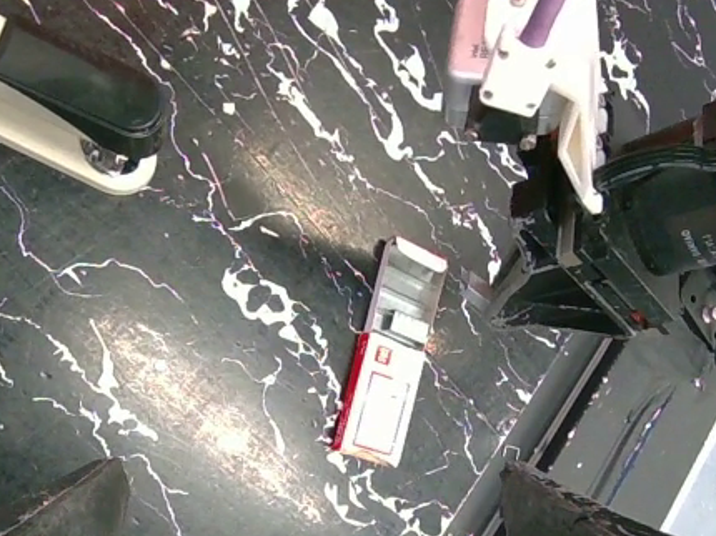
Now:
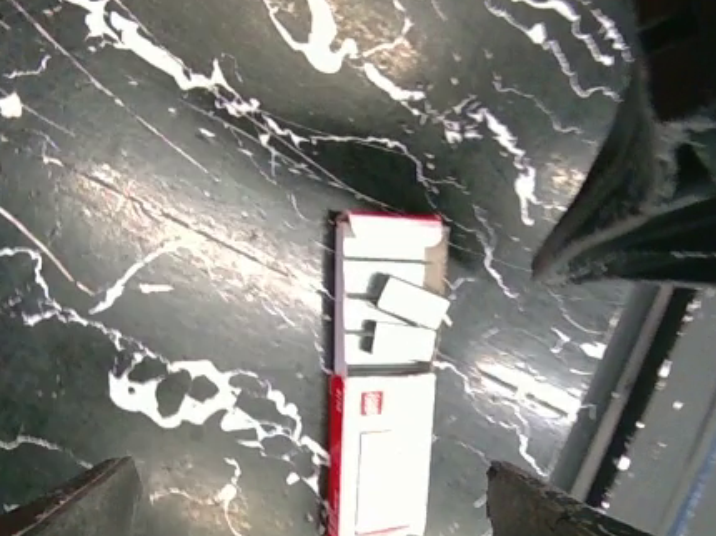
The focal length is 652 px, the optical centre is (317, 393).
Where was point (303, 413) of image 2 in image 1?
[330, 348]
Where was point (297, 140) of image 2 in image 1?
[368, 186]
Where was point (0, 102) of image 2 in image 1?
[225, 104]
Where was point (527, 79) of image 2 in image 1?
[503, 208]
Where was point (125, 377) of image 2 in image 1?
[234, 275]
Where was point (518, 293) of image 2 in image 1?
[479, 333]
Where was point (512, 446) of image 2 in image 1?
[459, 440]
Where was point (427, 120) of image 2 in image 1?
[442, 206]
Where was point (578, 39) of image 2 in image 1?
hidden
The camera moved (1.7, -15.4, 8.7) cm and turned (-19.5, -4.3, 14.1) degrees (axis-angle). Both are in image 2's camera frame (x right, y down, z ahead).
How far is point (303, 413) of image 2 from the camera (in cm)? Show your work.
Match in image 1: (330, 348)
Lens distortion: small
Corrected for the turn = (330, 348) rotated by (19.5, 4.3, -14.1) degrees = (341, 103)
Shift in y = 103 − 413 = -310 px
Pixels from centre = 103 − 393 = -290 px
Depth = (focal length × move down − pixels from centre × move ahead) / shift = (652 × (-15.4) − (-290) × 8.7) / (-310) = (-10040.8 − (-2523)) / (-310) = -7517.8 / (-310) = 24.3 cm
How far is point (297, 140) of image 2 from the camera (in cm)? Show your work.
Match in image 1: (368, 186)
Lens distortion: small
Corrected for the turn = (368, 186) rotated by (19.5, 4.3, -14.1) degrees = (339, -115)
Shift in y = -115 − 140 = -255 px
Pixels from centre = -115 − 393 = -508 px
Depth = (focal length × move down − pixels from centre × move ahead) / shift = (652 × (-15.4) − (-508) × 8.7) / (-255) = (-10040.8 − (-4419.6)) / (-255) = -5621.2 / (-255) = 22.0 cm
